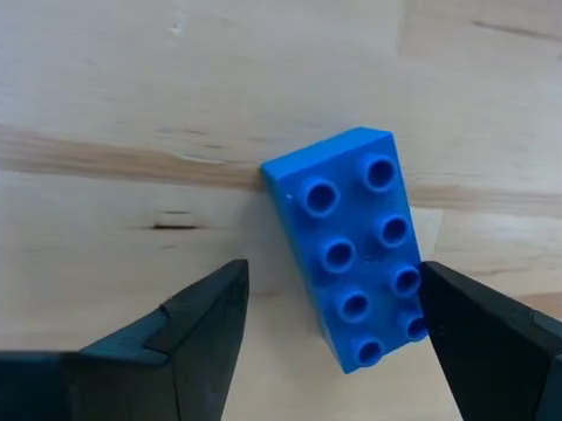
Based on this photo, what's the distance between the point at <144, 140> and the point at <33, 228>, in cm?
3.5 cm
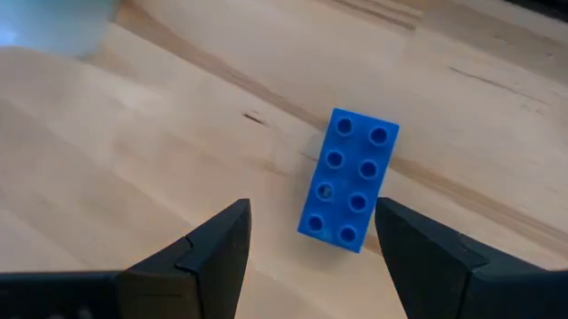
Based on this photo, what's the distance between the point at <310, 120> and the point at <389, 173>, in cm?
5.1 cm
